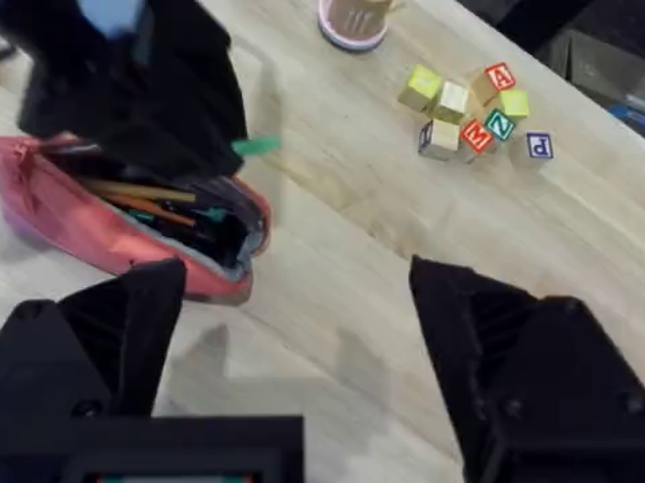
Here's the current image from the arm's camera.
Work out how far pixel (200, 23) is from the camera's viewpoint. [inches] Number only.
9.3
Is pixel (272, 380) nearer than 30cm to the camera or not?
no
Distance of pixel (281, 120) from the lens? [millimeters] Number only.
503
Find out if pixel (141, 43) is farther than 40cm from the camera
no
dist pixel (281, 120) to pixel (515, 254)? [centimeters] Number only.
28.5
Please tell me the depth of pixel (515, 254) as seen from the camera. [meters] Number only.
0.535
